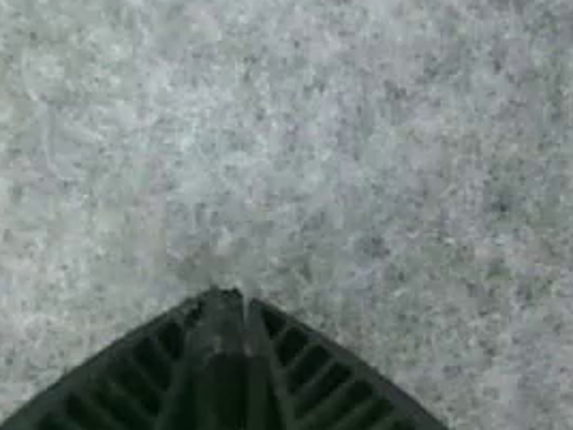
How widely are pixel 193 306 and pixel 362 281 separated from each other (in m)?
0.03

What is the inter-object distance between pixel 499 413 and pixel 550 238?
0.03m

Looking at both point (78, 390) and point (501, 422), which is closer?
point (78, 390)

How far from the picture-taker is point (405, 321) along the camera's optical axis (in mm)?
141

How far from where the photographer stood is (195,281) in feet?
0.45

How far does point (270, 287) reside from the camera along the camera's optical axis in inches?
5.43

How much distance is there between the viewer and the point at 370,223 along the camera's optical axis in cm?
14.0

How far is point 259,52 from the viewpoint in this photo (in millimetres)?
137

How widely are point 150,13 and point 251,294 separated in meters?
0.04

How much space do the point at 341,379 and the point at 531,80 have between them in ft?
0.19

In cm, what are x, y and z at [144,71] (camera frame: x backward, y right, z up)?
(-13.4, -2.0, 2.0)

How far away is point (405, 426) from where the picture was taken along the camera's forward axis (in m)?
0.10

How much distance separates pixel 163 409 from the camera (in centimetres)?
10.6

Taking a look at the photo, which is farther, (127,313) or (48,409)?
(127,313)

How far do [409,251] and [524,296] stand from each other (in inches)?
0.75

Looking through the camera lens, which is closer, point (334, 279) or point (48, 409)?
point (48, 409)

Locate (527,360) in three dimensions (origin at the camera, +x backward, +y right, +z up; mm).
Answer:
(-144, 36, -22)

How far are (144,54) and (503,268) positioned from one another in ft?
0.20

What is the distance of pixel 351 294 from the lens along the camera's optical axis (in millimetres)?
140

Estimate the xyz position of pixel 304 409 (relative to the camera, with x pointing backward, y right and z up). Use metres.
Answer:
(-0.108, 0.002, -0.021)

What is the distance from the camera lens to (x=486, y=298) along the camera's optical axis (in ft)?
0.47
